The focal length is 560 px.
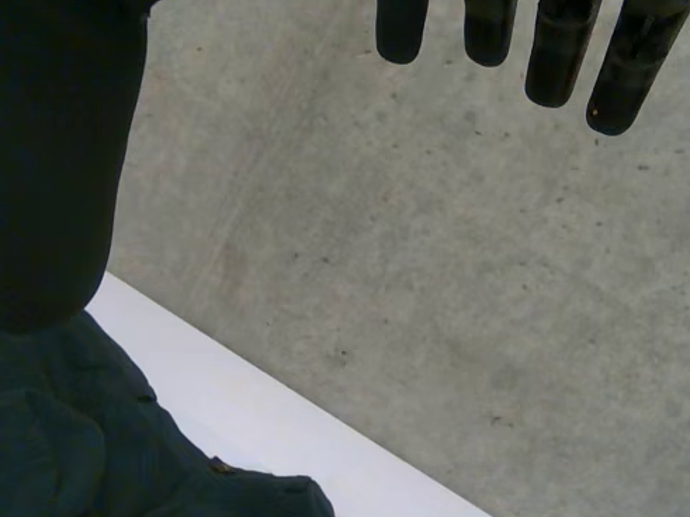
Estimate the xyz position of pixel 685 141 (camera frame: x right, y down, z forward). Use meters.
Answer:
(0.372, -0.129, 0.579)

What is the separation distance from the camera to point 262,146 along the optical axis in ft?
2.286

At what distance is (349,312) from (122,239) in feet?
1.053

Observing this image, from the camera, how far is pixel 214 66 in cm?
70.3

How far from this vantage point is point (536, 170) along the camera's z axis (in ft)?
2.034

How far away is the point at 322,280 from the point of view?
2.277 ft

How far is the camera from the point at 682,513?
0.613m

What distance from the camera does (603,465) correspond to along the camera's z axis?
0.631 meters

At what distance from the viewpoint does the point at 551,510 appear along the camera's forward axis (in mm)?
651

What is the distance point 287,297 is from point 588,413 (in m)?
0.388

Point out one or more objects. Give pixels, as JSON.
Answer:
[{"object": "shorts", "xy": [90, 485]}]

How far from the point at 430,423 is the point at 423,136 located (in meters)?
0.348

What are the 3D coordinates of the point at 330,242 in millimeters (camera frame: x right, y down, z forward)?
(-16, -20, 687)

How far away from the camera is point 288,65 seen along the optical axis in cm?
67.9

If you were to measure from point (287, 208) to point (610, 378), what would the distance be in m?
0.435
